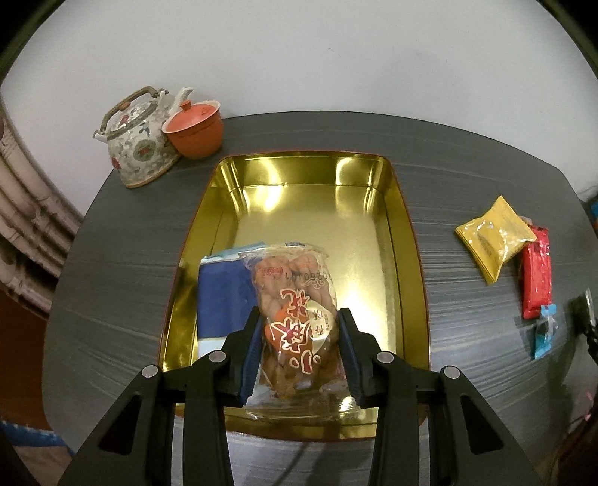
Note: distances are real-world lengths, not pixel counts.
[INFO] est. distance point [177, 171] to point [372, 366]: 34.8cm
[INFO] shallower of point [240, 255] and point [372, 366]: point [372, 366]
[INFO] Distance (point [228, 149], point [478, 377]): 41.3cm
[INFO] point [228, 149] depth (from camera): 31.2cm
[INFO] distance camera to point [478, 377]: 13.5cm
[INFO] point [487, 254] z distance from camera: 17.8cm
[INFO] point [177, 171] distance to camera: 30.0cm
